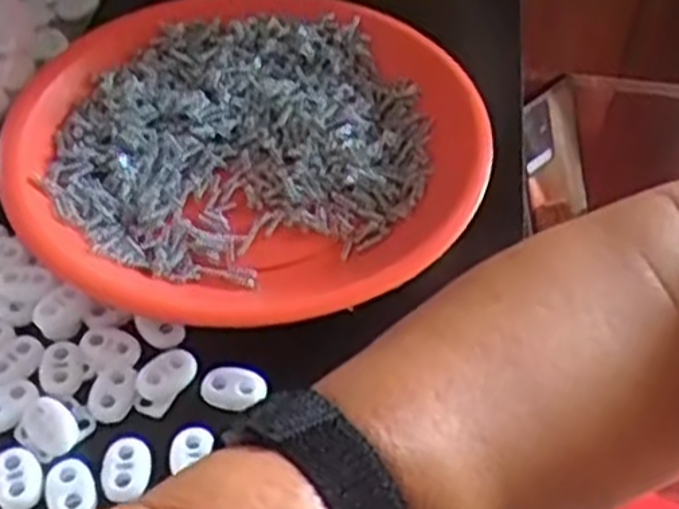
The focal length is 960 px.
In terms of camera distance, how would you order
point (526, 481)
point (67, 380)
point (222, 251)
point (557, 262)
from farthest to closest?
1. point (222, 251)
2. point (67, 380)
3. point (557, 262)
4. point (526, 481)

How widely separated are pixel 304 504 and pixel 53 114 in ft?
0.805

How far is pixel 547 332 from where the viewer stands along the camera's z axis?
270 mm

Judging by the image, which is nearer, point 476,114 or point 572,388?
point 572,388

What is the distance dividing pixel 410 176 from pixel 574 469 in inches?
6.73

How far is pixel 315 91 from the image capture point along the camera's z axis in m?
0.428

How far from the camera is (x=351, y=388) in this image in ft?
0.838

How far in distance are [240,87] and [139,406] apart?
0.521ft

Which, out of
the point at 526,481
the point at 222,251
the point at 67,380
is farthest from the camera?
the point at 222,251

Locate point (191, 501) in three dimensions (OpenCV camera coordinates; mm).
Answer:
(-33, 56, 217)

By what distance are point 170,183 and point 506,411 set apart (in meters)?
0.197

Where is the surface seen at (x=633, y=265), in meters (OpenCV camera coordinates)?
(0.089, 0.003, 0.288)

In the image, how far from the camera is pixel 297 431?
237 mm

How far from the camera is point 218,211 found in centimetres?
39.5

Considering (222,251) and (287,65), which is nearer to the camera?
(222,251)

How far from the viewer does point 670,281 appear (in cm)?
28.9

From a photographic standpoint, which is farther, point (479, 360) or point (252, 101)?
point (252, 101)

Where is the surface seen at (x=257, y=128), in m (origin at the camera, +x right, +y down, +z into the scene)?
(-0.035, -0.055, 0.419)

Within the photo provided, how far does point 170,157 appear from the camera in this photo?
1.327ft

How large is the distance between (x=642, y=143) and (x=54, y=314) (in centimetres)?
49.5

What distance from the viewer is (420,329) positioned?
27.3 centimetres

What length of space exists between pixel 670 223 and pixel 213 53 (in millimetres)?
225

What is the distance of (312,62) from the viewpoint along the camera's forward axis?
0.438 metres
